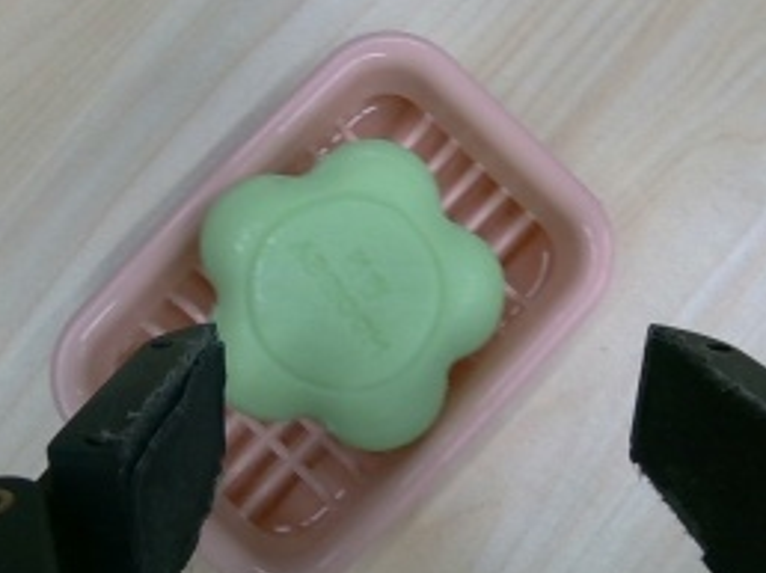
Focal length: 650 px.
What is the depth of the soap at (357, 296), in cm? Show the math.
Physical span ≈ 6.1 cm
Edge pixels: (331, 157), (387, 448)
Apparent span = √((387 − 331)² + (448 − 157)²) = 296 px
Depth = focal length × physical span ÷ apparent span = 650 × 6.1 ÷ 296 = 13.4 cm
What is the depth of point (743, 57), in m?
0.183
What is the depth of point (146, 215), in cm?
17.9
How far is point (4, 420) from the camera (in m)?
0.177
